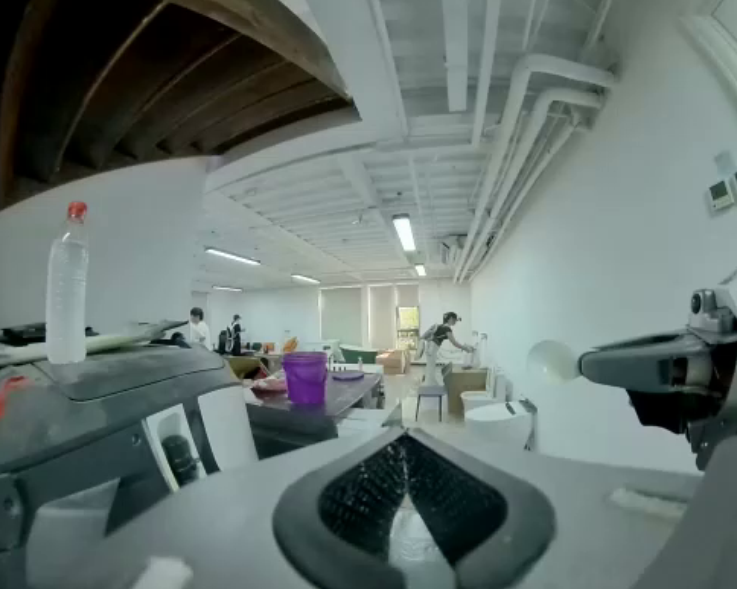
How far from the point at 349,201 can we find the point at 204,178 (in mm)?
1601

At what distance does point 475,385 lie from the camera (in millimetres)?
2825

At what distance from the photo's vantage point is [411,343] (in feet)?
16.641

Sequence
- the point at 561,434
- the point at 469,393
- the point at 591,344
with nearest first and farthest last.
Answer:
the point at 591,344 < the point at 561,434 < the point at 469,393

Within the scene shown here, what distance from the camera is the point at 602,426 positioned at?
29.61 inches

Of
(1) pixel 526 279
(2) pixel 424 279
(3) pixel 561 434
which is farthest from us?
(2) pixel 424 279

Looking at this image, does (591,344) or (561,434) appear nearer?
(591,344)

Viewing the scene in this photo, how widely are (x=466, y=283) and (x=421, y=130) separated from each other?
4.055 metres

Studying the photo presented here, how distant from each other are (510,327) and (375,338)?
3243 mm

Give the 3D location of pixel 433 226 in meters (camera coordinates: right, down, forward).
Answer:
(0.985, -1.084, 3.439)

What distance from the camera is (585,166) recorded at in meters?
0.948

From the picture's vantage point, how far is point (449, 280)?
4.980m

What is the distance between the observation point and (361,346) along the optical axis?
528.2cm

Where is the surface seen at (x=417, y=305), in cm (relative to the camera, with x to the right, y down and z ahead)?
(111.8, 23.7, 512.1)

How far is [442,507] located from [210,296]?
647.6 centimetres

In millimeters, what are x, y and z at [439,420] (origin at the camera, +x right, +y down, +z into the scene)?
(921, 1701, 2712)

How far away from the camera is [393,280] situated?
17.376 feet

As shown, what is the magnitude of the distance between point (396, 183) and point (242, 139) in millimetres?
1519

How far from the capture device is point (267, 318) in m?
5.287

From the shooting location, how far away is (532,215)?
1872 mm

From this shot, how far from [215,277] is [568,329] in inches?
238.06

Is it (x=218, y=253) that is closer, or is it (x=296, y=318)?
(x=218, y=253)

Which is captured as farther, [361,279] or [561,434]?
[361,279]
